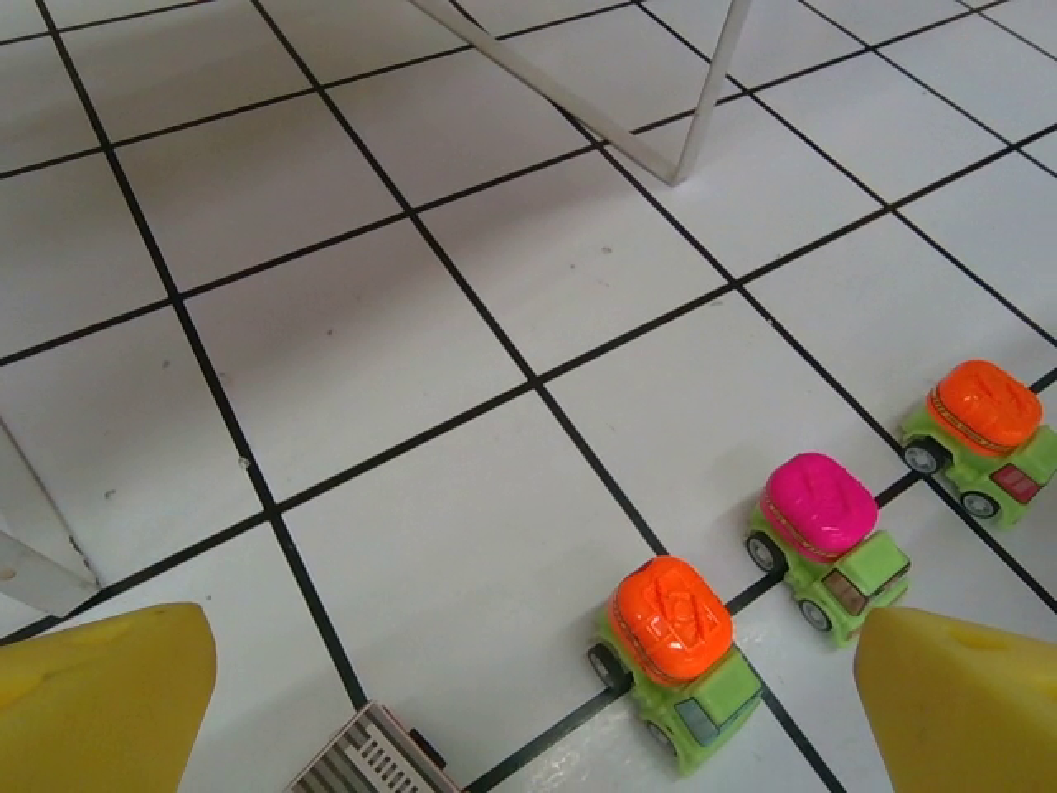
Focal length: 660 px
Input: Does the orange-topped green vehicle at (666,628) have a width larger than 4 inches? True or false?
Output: false
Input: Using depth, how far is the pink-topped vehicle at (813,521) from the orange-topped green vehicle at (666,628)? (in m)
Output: I'd say 0.056 meters.
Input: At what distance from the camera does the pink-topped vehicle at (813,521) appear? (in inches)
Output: It's roughly 7.2 inches from the lens.
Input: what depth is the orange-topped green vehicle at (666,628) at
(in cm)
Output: Approximately 16.2 centimeters.
